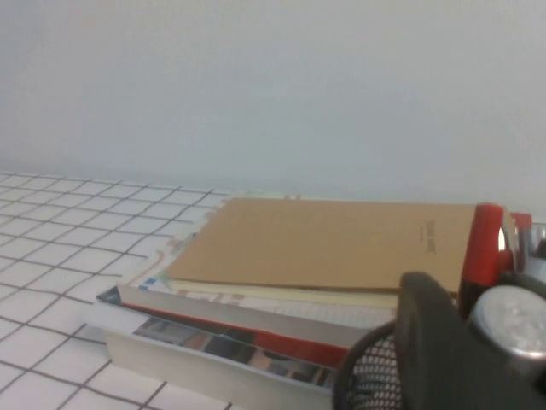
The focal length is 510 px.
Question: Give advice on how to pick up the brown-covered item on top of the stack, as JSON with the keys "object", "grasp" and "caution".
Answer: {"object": "brown-covered item", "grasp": "pinch a free edge and lift it while keeping it level", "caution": "avoid bending the cover or dragging the items underneath"}

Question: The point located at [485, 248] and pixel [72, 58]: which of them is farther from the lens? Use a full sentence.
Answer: Seen from the camera, of the point located at [485, 248] and pixel [72, 58] the further one is pixel [72, 58].

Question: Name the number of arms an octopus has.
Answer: Eight arms

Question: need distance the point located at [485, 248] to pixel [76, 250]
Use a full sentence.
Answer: In the real scene, the point located at [485, 248] and pixel [76, 250] are separated by 0.441 metres, point to point.

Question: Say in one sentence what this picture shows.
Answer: A pile of books or magazines with a plain brown cover on top lies on a white gridded surface, with a dark mesh container of upright items in front of it.

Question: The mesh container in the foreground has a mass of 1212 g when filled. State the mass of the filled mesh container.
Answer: 1212 g

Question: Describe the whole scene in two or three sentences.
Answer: A stack of flat printed items, topped by a brown cover, rests on a white surface marked with dark grid lines. In the right foreground, a dark mesh container holds several upright items, including something red and a blurry dark one with a pale rounded end. A plain pale wall fills the background.

